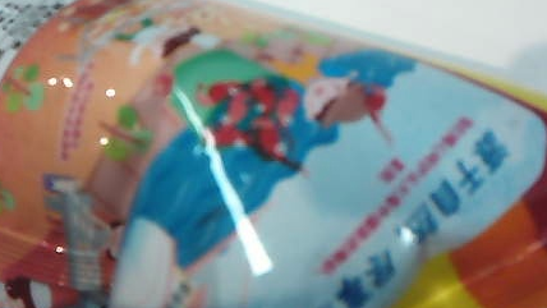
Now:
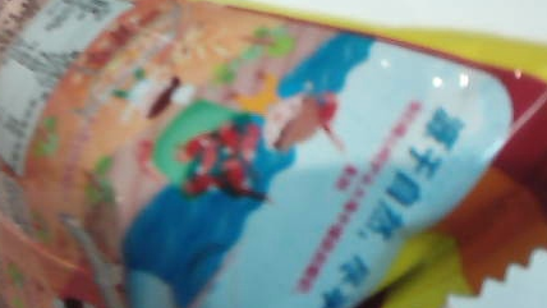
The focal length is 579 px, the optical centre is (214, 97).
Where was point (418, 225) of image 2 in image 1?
moved
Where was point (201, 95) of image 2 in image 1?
moved
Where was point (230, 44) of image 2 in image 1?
moved
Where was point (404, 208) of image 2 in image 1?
moved
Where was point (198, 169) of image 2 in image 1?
moved
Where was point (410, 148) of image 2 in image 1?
moved
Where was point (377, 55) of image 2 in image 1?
moved
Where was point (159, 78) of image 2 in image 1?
moved
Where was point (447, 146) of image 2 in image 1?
moved
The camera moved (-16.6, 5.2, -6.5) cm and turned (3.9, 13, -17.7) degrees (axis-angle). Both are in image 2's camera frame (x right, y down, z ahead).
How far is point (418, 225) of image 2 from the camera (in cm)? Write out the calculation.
Match in image 1: it moved, so can't triangulate
Depth by eye ~ 6.7 cm
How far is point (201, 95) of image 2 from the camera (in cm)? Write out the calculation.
Match in image 1: it moved, so can't triangulate
Depth by eye ~ 9.0 cm
